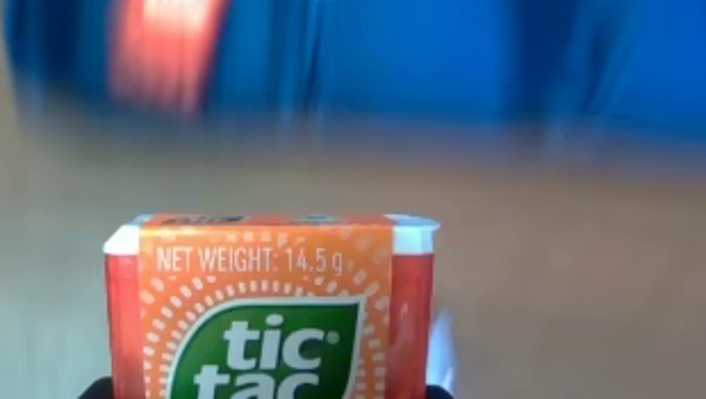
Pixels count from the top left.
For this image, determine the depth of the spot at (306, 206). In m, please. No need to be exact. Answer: 0.29
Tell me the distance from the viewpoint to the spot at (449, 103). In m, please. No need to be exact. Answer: 0.31
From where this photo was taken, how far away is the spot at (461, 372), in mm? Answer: 290
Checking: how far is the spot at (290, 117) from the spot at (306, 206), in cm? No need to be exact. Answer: 4
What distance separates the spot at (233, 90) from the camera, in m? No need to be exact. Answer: 0.28
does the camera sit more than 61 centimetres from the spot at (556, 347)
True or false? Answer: false
